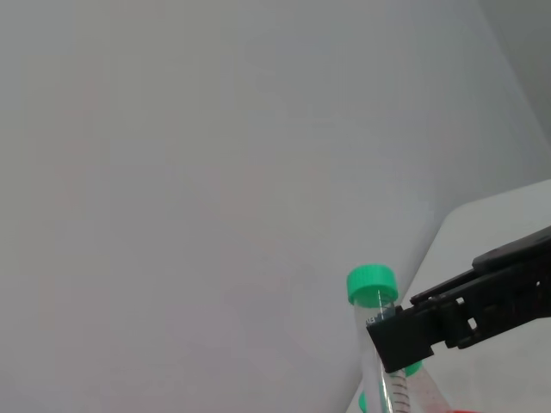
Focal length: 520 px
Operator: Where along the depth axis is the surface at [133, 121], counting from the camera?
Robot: 425 mm
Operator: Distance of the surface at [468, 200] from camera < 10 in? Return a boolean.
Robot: false
